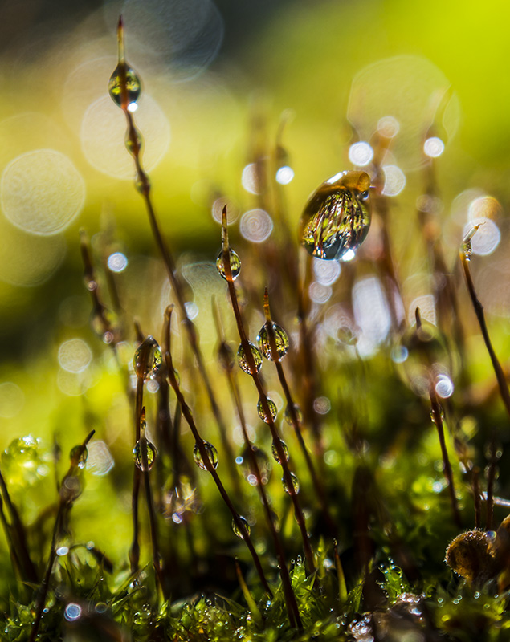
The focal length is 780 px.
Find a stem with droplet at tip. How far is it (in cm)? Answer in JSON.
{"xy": [162, 244], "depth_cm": 3.0}
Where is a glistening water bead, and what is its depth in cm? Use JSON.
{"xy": [336, 216], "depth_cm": 2.7}
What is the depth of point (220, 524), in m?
0.036
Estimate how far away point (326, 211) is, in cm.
2.7
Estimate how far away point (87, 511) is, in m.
0.038
